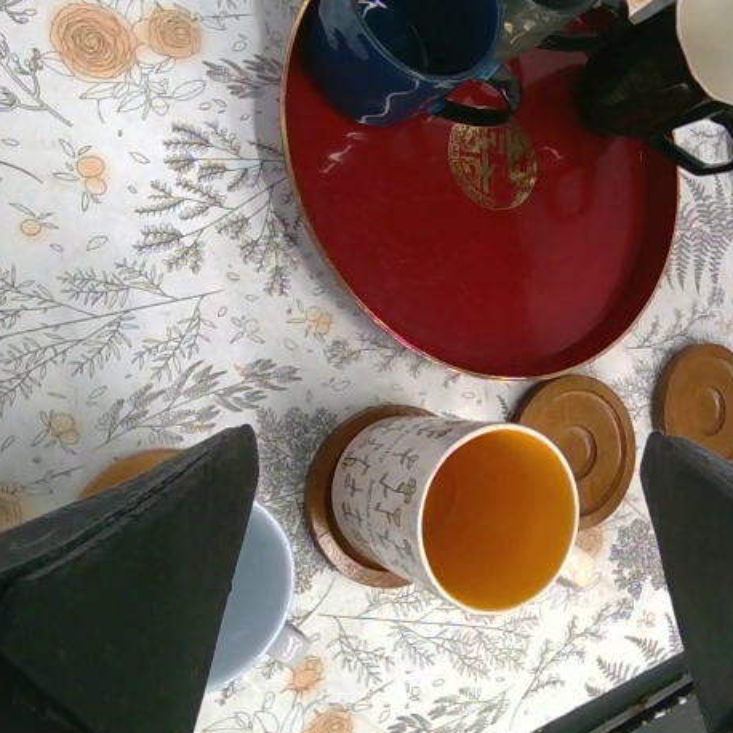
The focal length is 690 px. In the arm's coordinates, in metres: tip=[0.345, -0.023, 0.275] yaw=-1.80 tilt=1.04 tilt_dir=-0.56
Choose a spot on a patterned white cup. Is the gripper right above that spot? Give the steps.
Patterned white cup: at (455, 503)
Spot straight below the gripper: (223, 434)
Gap right in the image: about 0.121 m
Gap up in the image: about -0.040 m
Image right, in the arm's axes = (cos(yaw), sin(yaw)) = (cos(-1.80), sin(-1.80)) = (-0.227, -0.974)
Image up, in the arm's axes = (-sin(yaw), cos(yaw)) = (0.974, -0.227)
Move = gap right * image right + gap up * image up = 0.121 * (-0.227, -0.974) + (-0.040) * (0.974, -0.227) = (-0.066, -0.109) m
New position = tip + move = (0.345, -0.023) + (-0.066, -0.109) = (0.279, -0.132) m
Length of the move = sqrt((-0.066)^2 + (-0.109)^2) = 0.127 m
Lined up (within 0.02 m)? 0.127 >= 0.02, so no
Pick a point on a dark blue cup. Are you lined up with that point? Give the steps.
Dark blue cup: at (404, 31)
Spot straight below the gripper: (223, 434)
Gap right in the image: about 0.097 m
Gap up in the image: about 0.251 m
Image right, in the arm's axes = (cos(yaw), sin(yaw)) = (cos(-1.80), sin(-1.80)) = (-0.227, -0.974)
Image up, in the arm's axes = (-sin(yaw), cos(yaw)) = (0.974, -0.227)
Move = gap right * image right + gap up * image up = 0.097 * (-0.227, -0.974) + 0.251 * (0.974, -0.227) = (0.222, -0.151) m
New position = tip + move = (0.345, -0.023) + (0.222, -0.151) = (0.567, -0.174) m
Length of the move = sqrt(0.222^2 + (-0.151)^2) = 0.268 m
Lined up (within 0.02 m)? 0.268 >= 0.02, so no
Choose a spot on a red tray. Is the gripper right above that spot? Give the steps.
Red tray: at (493, 231)
Spot straight below the gripper: (223, 434)
Gap right in the image: about 0.169 m
Gap up in the image: about 0.135 m
Image right, in the arm's axes = (cos(yaw), sin(yaw)) = (cos(-1.80), sin(-1.80)) = (-0.227, -0.974)
Image up, in the arm's axes = (-sin(yaw), cos(yaw)) = (0.974, -0.227)
Move = gap right * image right + gap up * image up = 0.169 * (-0.227, -0.974) + 0.135 * (0.974, -0.227) = (0.093, -0.195) m
New position = tip + move = (0.345, -0.023) + (0.093, -0.195) = (0.438, -0.218) m
Length of the move = sqrt(0.093^2 + (-0.195)^2) = 0.216 m
Lined up (within 0.02 m)? 0.216 >= 0.02, so no
